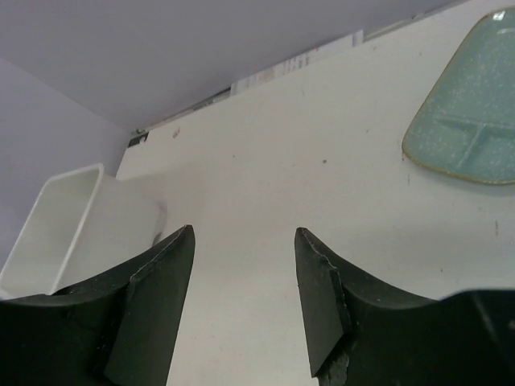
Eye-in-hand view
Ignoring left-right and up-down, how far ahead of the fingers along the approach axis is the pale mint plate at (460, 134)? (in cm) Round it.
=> 20
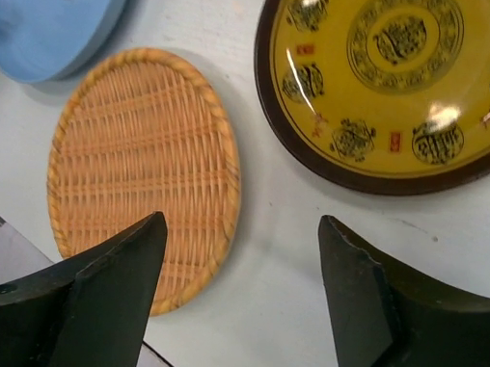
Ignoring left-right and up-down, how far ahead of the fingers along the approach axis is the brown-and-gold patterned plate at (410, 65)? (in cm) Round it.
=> 8
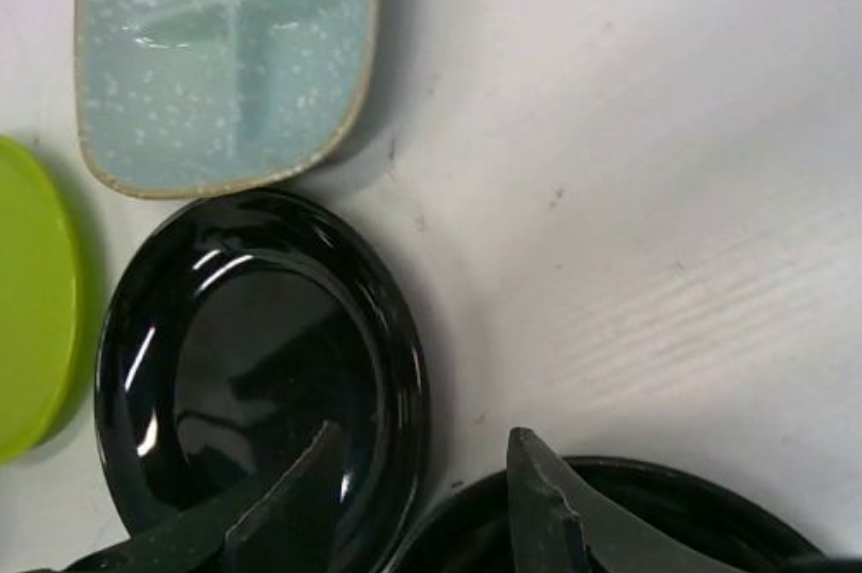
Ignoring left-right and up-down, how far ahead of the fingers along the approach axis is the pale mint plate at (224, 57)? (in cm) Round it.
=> 16
